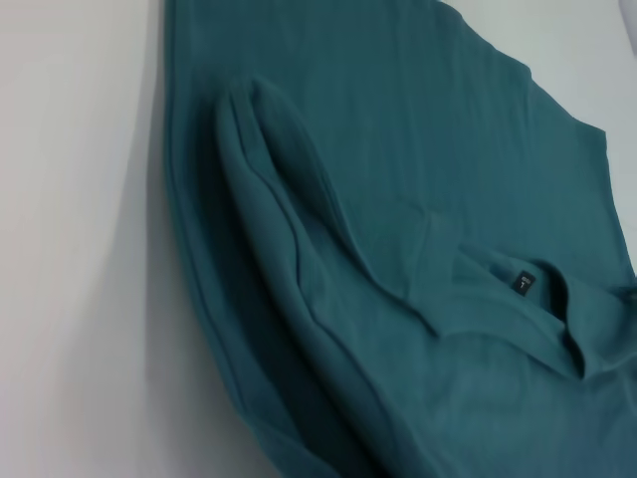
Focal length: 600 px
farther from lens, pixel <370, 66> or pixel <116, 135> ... pixel <370, 66>
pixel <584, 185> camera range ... 57.8 centimetres
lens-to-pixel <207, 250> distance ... 23.5 centimetres
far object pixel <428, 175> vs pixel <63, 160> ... pixel <428, 175>
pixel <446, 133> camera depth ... 41.8 centimetres
